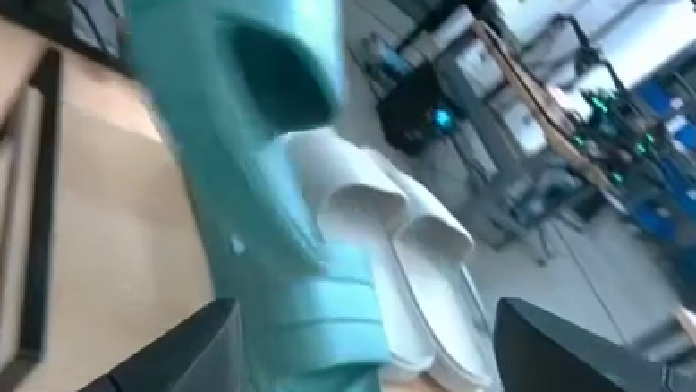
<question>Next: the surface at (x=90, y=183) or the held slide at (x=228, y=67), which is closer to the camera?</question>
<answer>the held slide at (x=228, y=67)</answer>
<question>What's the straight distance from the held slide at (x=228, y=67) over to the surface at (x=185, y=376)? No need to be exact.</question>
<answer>9 centimetres</answer>
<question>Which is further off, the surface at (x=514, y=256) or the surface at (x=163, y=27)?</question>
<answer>the surface at (x=514, y=256)</answer>
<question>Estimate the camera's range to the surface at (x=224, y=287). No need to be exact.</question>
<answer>35 centimetres</answer>
